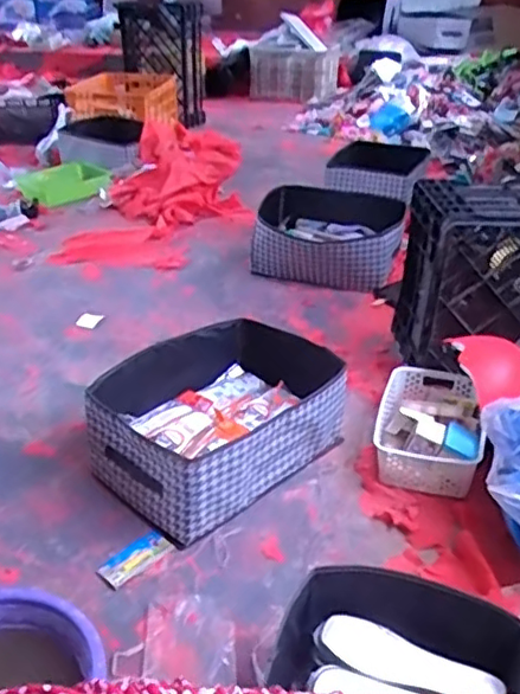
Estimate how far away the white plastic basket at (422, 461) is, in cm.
135.4
